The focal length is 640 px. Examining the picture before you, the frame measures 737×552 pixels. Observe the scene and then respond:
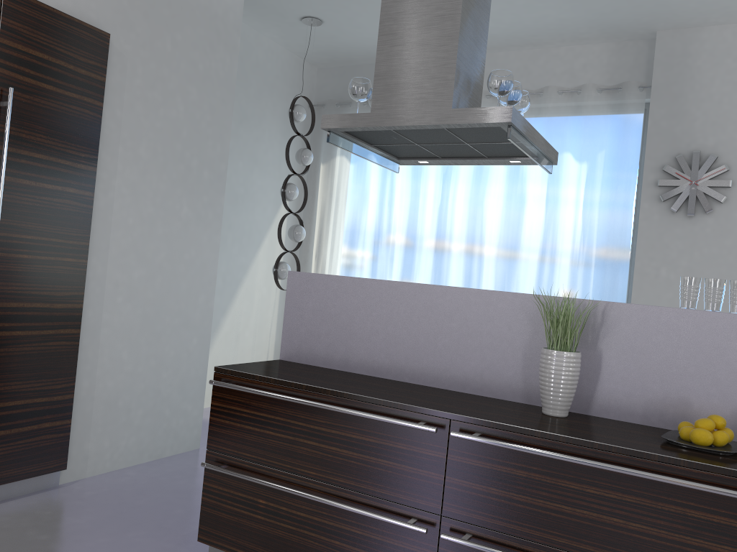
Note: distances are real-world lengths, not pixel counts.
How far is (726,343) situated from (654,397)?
31 centimetres

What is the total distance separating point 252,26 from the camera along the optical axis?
585 cm

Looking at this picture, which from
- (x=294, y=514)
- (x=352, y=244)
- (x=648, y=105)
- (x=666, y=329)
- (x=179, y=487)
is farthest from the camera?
(x=352, y=244)

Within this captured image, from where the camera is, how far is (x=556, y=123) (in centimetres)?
551

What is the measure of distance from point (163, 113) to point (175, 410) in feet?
6.29

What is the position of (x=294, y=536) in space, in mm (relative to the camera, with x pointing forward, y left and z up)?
(2529, 292, -1034)

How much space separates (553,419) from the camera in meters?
2.31

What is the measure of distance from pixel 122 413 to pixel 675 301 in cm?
406

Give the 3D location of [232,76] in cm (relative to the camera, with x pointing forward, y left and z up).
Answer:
(445, 95, 139)

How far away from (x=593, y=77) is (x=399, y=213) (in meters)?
2.08

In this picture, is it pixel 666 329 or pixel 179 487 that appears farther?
pixel 179 487

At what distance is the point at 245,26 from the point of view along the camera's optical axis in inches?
228

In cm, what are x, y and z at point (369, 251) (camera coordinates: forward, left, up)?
(630, -1, 24)

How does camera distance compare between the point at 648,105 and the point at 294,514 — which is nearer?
the point at 294,514

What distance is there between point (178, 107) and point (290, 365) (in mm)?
1998

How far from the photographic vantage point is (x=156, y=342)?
13.3 ft

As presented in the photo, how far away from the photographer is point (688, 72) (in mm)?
4977

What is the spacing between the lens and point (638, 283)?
507cm

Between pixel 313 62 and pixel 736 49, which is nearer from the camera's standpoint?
pixel 736 49

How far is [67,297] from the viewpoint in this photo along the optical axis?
340 cm

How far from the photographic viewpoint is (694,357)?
7.58ft

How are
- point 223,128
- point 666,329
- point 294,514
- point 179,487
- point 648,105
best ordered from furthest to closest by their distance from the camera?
point 648,105, point 223,128, point 179,487, point 294,514, point 666,329

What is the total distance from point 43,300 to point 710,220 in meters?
4.58
